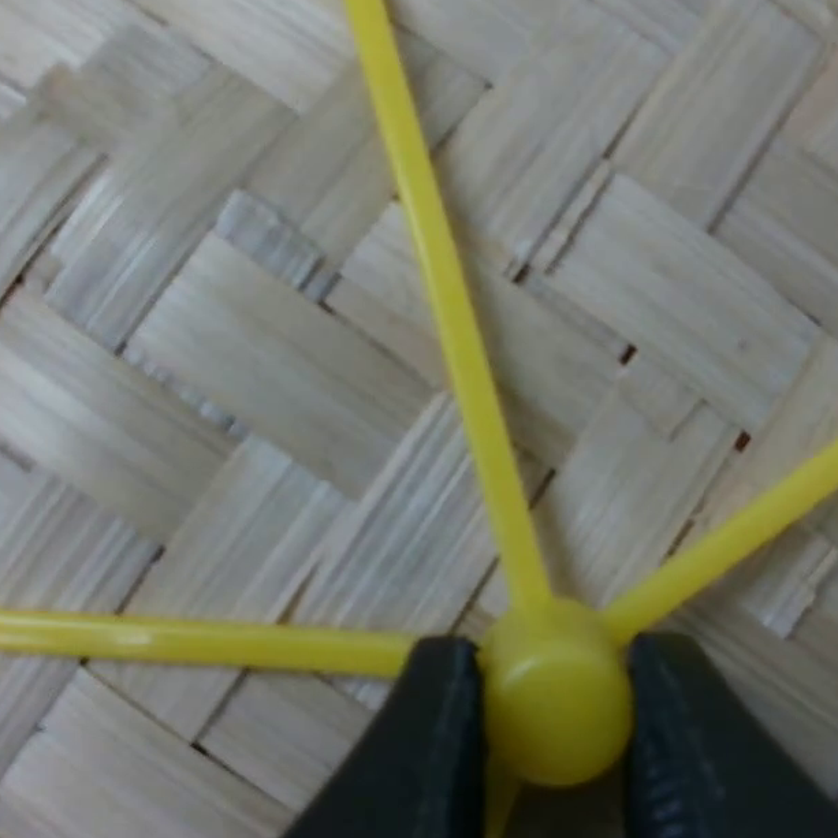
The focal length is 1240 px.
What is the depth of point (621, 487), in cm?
12.2
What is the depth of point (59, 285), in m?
0.119
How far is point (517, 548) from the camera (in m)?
0.116
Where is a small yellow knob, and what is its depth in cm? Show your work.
Position in the image: (548, 656)
Edges: (551, 602), (563, 786)
Size in pixels = √((563 − 551)² + (786 − 602)²) = 184 px
Actual size ≈ 1.6 cm
Distance = focal length × actual size ÷ size in pixels = 1240 × 1.6 ÷ 184 = 10.8 cm
